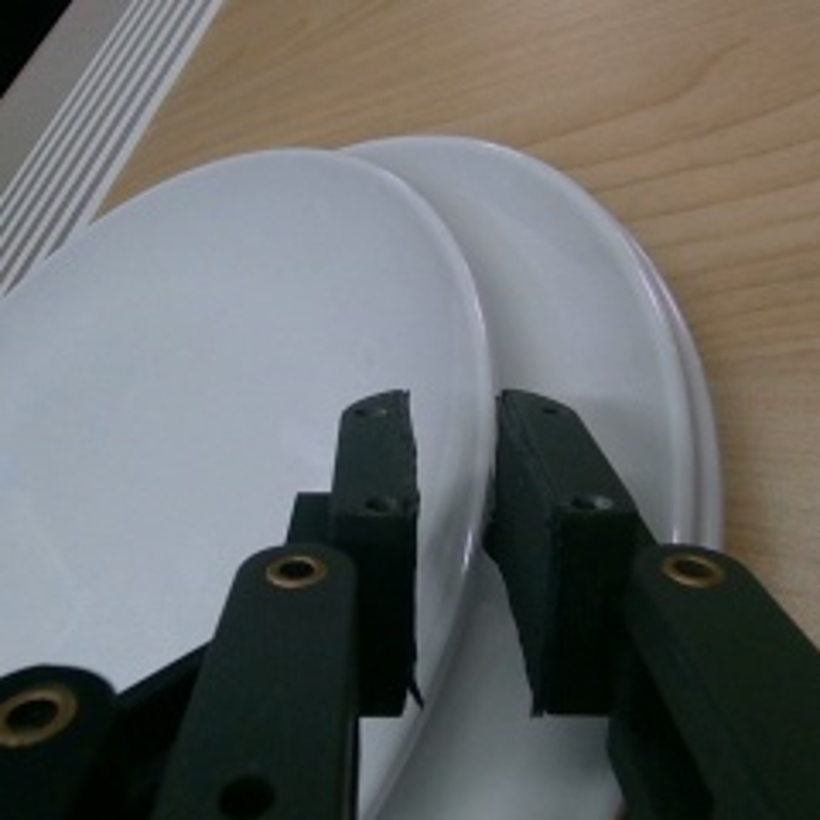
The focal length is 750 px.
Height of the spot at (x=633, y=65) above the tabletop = 0.0 centimetres
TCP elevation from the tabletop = 3.0 centimetres
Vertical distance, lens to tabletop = 11.4 centimetres
